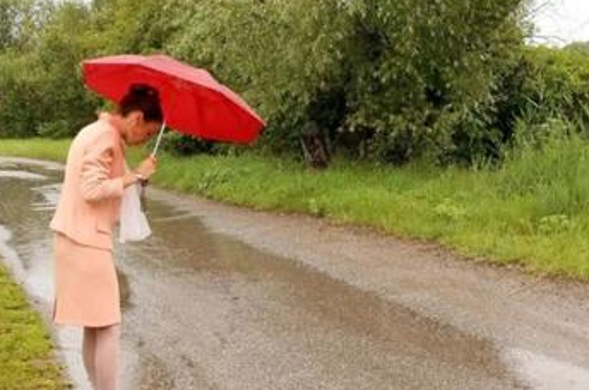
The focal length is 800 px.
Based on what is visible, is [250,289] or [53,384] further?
[250,289]

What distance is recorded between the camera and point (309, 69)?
41.3 feet

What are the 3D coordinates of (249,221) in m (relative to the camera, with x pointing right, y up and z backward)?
(-0.70, -0.41, -12.29)

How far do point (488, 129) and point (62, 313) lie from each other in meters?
11.6

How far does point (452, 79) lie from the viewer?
1265 centimetres

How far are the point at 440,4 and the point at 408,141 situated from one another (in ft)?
8.38

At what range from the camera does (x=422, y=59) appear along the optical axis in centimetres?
1254

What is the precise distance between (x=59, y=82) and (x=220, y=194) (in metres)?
26.9

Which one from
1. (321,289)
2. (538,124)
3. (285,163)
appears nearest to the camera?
(321,289)

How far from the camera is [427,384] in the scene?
5369 millimetres

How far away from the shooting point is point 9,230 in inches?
480

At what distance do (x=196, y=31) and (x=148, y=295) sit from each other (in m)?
7.66

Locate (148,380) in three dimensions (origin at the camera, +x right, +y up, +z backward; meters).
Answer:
(-1.03, -1.31, -5.53)

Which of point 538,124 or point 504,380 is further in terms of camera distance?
point 538,124

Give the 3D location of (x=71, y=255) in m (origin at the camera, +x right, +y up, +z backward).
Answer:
(-1.20, -0.33, -4.24)

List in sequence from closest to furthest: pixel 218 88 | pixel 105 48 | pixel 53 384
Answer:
pixel 218 88, pixel 53 384, pixel 105 48

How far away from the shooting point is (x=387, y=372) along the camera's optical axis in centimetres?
561

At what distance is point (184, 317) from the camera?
7115 mm

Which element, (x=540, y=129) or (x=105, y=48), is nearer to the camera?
(x=540, y=129)

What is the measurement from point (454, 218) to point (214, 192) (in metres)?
6.23

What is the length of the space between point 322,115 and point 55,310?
11122 mm

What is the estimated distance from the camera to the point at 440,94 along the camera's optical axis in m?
13.3

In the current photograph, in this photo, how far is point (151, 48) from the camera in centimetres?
2330
